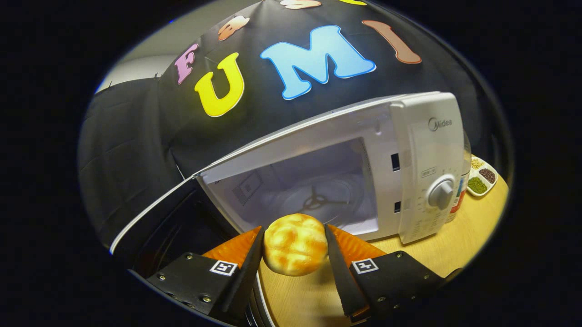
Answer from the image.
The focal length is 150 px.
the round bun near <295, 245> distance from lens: 107 millimetres
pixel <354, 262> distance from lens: 65 millimetres
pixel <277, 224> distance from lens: 131 millimetres
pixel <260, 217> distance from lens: 321 millimetres
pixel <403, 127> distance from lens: 99 millimetres
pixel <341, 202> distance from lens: 303 millimetres
